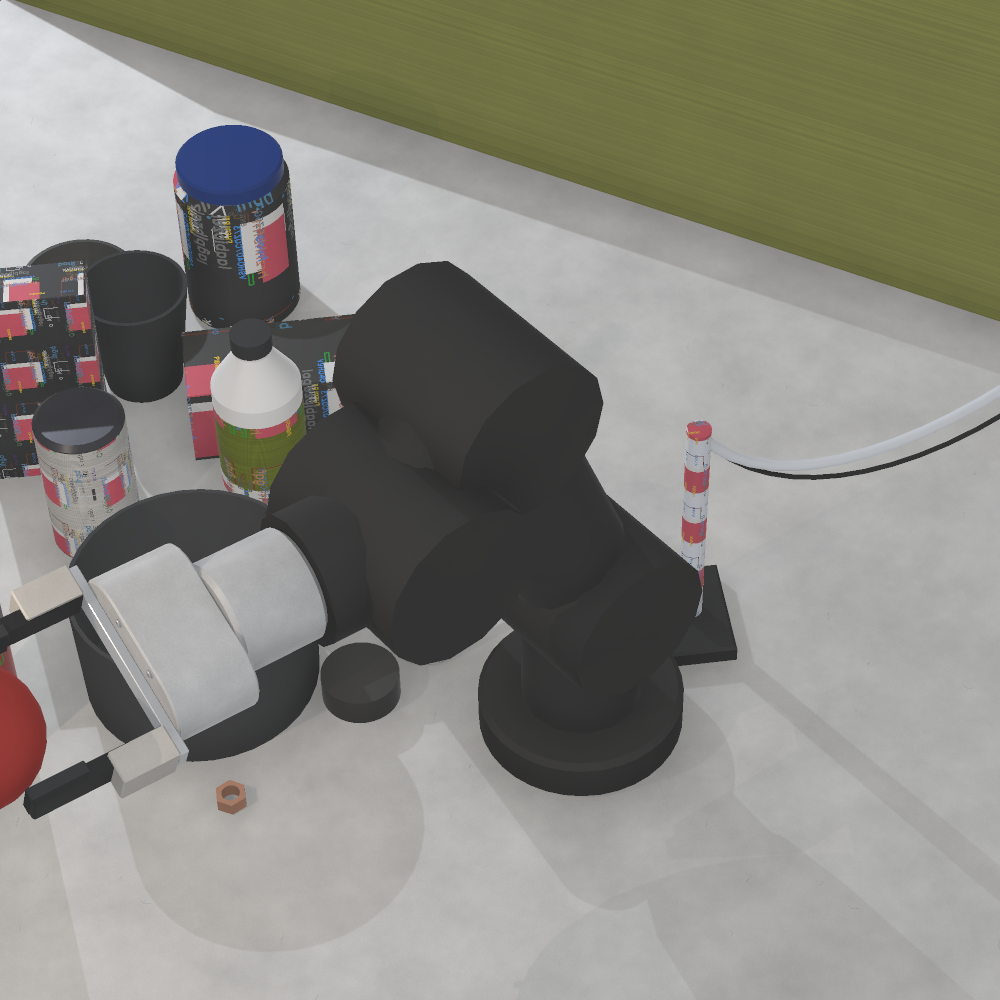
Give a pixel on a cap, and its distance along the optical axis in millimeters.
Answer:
(360, 682), 1889 millimeters

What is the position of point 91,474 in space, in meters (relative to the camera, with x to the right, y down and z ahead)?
(-0.289, -0.018, 1.928)

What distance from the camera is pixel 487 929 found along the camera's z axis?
1.774 metres

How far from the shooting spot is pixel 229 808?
6.023 ft

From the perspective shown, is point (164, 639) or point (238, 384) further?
point (238, 384)

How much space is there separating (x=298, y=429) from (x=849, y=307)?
18.71 inches

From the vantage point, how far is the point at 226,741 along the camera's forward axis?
1.860m

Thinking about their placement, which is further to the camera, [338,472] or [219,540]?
[219,540]

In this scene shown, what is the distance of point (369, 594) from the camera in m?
1.523

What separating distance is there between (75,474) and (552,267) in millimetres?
475

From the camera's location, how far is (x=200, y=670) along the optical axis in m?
1.481

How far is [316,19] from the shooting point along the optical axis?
229.6cm

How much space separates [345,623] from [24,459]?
59.3 centimetres

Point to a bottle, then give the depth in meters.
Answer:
(255, 410), 1.944 meters

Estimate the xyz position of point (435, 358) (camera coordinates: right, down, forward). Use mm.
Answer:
(-36, -79, 1532)

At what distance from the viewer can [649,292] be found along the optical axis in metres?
2.186

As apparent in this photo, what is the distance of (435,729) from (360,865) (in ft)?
0.405

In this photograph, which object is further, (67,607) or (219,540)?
(219,540)

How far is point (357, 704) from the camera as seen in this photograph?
6.156ft
